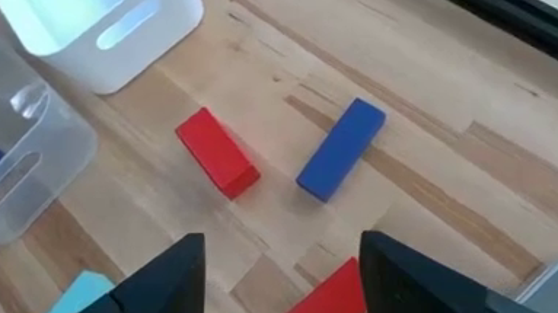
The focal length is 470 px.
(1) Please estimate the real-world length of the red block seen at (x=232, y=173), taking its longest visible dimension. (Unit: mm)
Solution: Probably 66 mm.
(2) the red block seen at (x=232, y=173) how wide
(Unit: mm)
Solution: About 29 mm across.
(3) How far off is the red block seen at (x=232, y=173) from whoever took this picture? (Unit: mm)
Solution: Estimated at 326 mm.
